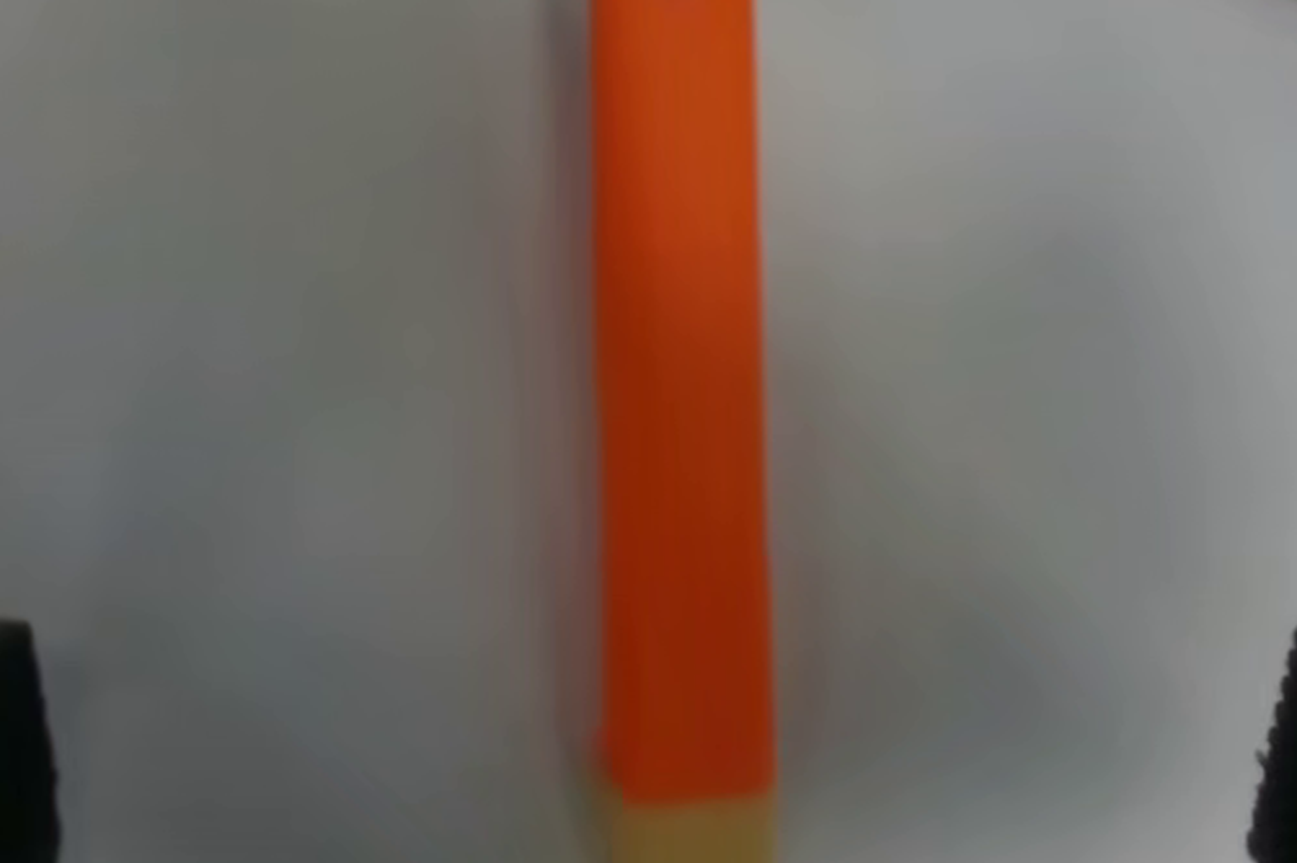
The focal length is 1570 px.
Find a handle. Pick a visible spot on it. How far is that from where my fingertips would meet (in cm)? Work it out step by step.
Where the fingertips would meet: at (660, 742), depth ~ 12.0 cm
Handle: at (680, 352), depth ~ 13.3 cm
Ahead = object depth - fingertip depth = 13.3 - 12.0 = 1.3 cm
Right of the fingertips ~ 0.2 cm
Down from the fingertips ~ -3.0 cm
Total distance = sqrt(ahead**2 + right**2 + down**2) = sqrt(1.3**2 + 0.2**2 + (-3.0)**2) = 3.3 cm
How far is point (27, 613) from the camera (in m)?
0.134
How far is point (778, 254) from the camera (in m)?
0.153
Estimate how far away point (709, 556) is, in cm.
13.3
